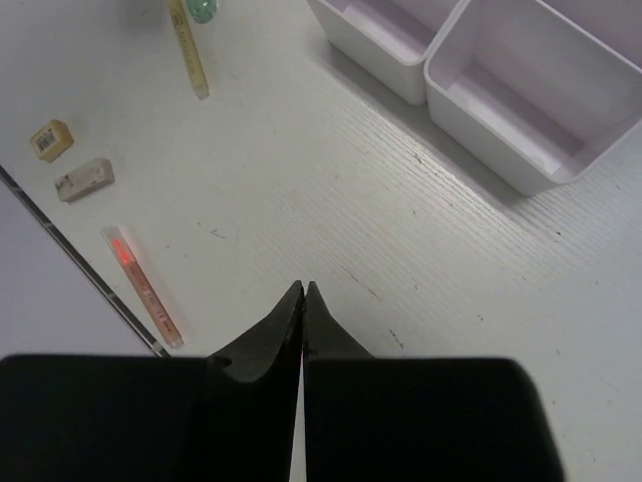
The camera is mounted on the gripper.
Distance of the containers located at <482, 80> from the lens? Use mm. Around 255 millimeters.
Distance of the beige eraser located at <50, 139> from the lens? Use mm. Around 346 millimeters.
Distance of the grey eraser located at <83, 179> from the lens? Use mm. Around 338 millimeters.
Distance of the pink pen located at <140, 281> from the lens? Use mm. Around 329 millimeters.
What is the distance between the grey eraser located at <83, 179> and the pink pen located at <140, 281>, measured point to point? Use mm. Around 104 millimeters.
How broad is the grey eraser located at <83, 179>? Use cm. It measures about 2.3 centimeters.
